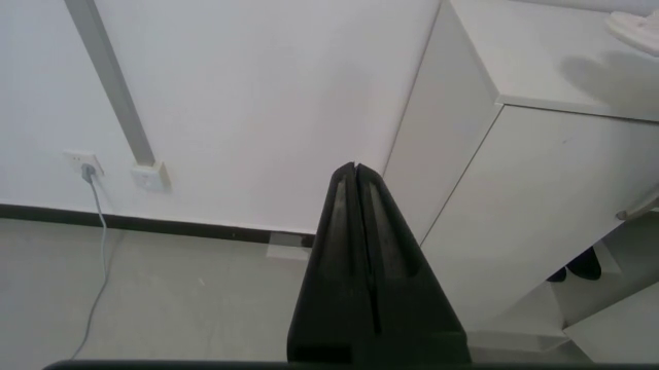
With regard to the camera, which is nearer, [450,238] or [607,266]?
[450,238]

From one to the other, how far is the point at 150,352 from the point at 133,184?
0.355 meters

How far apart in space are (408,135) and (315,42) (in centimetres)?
19.5

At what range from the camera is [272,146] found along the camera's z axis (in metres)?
0.634

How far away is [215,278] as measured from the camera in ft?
2.645

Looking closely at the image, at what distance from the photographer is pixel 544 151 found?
29.7cm

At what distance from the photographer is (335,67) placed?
0.511 meters

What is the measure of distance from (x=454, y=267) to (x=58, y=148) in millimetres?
761

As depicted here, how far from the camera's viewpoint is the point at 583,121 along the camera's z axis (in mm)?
272

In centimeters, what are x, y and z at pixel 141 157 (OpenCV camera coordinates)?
(-35.9, -5.7, 65.3)

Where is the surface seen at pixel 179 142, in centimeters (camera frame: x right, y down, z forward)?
(-27.8, -8.5, 63.7)

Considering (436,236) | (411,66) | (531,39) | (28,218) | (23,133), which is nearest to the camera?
(531,39)

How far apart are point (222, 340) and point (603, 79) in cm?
76.2

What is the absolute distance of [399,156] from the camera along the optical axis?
0.568 m

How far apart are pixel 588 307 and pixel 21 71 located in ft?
3.559

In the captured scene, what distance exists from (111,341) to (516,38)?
0.876 m

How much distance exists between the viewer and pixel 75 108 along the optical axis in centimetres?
59.1

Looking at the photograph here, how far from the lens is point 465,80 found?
33.0 cm

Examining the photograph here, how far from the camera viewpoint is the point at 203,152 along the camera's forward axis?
652 mm

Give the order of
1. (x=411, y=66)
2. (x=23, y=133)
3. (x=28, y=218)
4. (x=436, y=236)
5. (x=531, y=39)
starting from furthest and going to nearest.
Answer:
(x=28, y=218), (x=23, y=133), (x=411, y=66), (x=436, y=236), (x=531, y=39)

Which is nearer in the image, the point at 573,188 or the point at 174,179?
the point at 573,188

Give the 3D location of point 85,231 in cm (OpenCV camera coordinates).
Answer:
(-60.9, 11.2, 84.9)

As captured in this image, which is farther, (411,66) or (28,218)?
(28,218)
